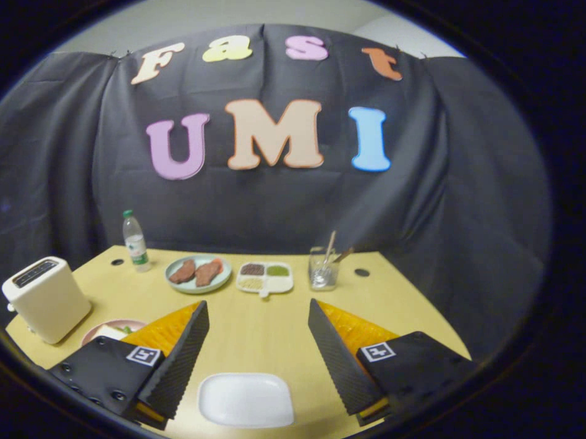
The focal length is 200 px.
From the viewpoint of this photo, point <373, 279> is 56 cm away.
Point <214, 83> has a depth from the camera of 56 cm.
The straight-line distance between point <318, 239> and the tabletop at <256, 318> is 45 cm.
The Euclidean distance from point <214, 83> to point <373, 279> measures 97 cm.
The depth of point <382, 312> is 42 cm.
